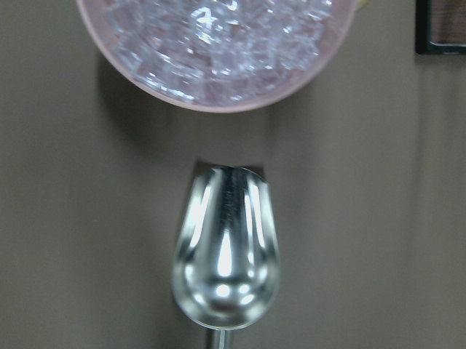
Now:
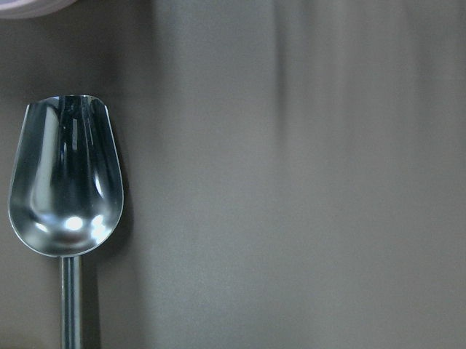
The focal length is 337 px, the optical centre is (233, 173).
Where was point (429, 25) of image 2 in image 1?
out of view
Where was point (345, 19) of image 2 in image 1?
out of view
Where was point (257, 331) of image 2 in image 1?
out of view
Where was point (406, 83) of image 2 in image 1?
out of view
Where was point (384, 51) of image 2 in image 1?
out of view
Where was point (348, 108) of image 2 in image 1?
out of view
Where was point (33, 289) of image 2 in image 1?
out of view
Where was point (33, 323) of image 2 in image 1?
out of view
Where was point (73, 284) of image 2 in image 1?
out of view
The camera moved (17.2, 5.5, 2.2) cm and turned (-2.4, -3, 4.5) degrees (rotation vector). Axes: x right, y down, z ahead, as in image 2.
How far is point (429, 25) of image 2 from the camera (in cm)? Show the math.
Match in image 1: out of view, so can't triangulate
Estimated depth ≈ 35.0 cm
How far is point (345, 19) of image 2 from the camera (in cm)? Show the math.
Match in image 1: out of view, so can't triangulate
Estimated depth ≈ 34.1 cm
